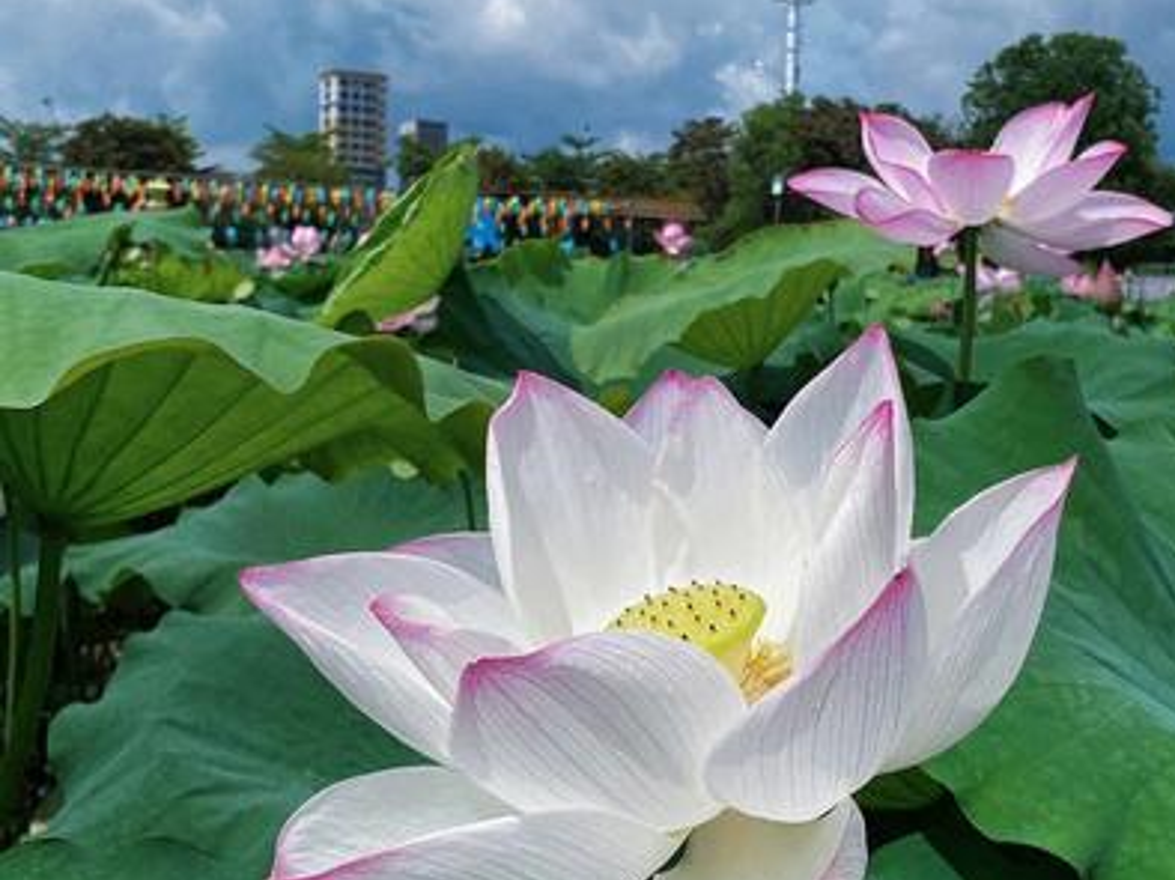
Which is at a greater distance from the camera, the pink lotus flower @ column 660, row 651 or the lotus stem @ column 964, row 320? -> The lotus stem lies farther out.
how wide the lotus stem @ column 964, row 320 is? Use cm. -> It measures about 0.9 centimeters.
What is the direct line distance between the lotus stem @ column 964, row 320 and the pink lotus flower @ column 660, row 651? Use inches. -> Just about 22.1 inches.
